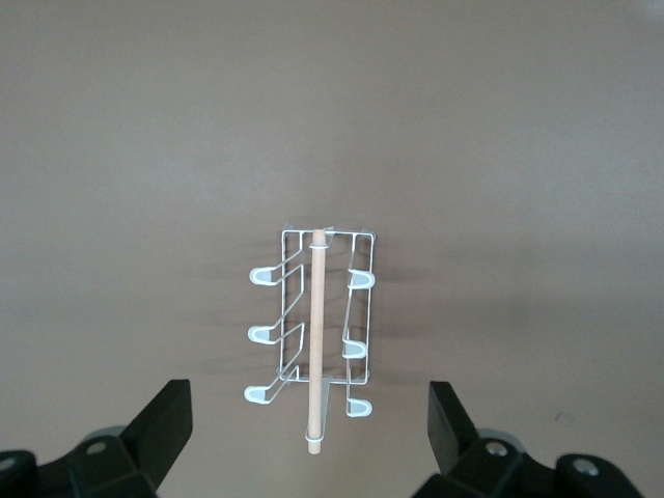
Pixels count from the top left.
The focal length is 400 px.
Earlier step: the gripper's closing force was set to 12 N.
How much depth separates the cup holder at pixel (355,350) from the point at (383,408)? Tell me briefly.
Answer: 17.5 centimeters farther.
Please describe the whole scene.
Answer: A white wire rack with a pale wooden rod and several looped hooks sits on a plain grey-beige surface. Two black gripper fingers reach in from the bottom corners, and nothing is held between them.
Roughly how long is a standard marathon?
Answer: About 42 kilometres
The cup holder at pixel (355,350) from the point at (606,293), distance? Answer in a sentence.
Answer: I get 40.2 centimeters.
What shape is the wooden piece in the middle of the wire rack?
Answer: A long, thin rod
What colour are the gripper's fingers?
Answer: Black
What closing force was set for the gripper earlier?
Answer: The closing force was set to 12 N.
